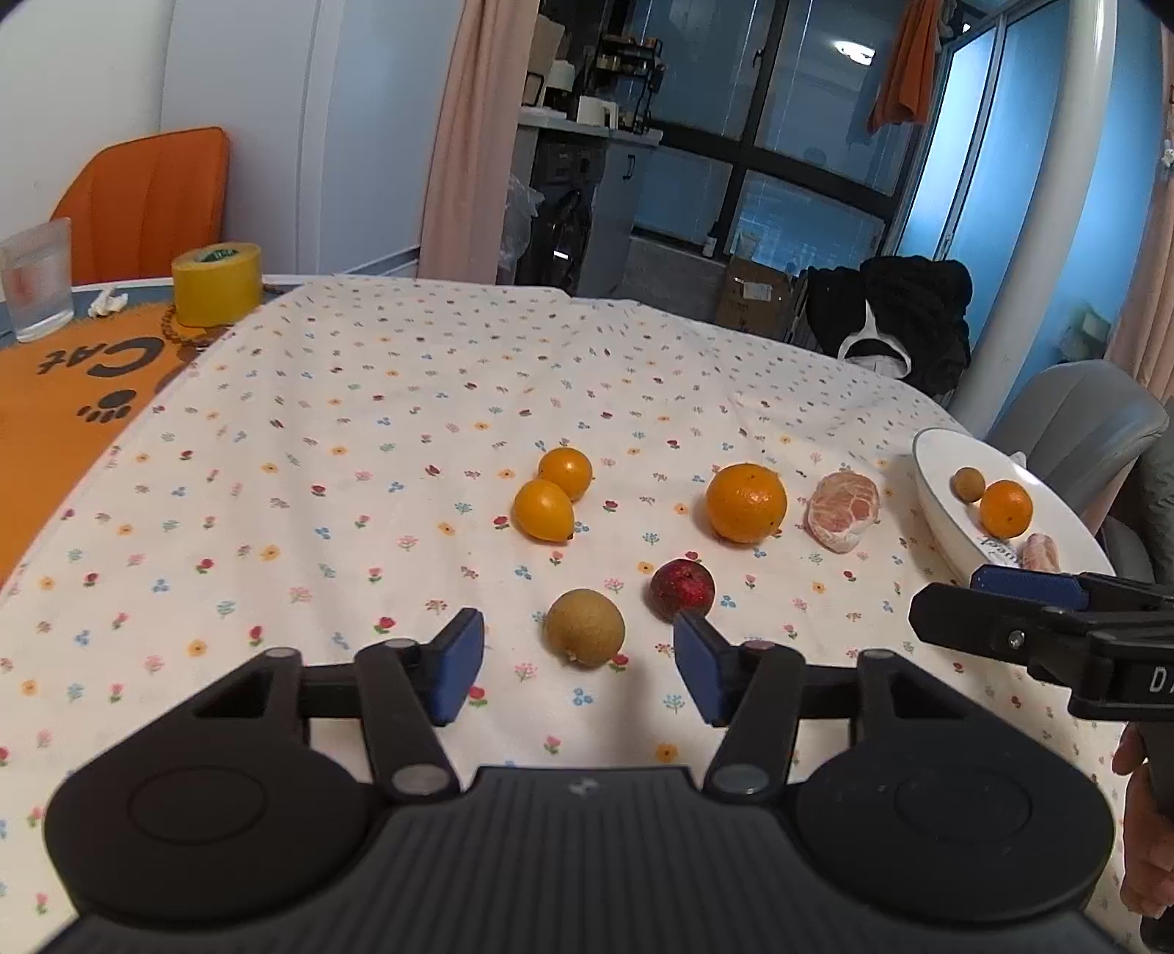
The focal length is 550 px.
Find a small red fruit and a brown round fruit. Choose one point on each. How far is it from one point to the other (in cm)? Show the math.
Small red fruit: at (681, 589), depth ≈ 20.7 cm
Brown round fruit: at (584, 628), depth ≈ 18.1 cm
Difference in the image plane ≈ 3.8 cm
Depth difference = 20.7 - 18.1 = 2.6 cm
Total distance = √(difference in the image plane² + depth difference²) = √(3.8² + 2.6²) = 4.6 cm
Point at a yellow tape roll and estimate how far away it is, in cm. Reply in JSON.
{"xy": [217, 285], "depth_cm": 33.1}
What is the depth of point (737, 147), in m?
2.258
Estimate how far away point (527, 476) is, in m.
0.266
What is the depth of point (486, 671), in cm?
18.0
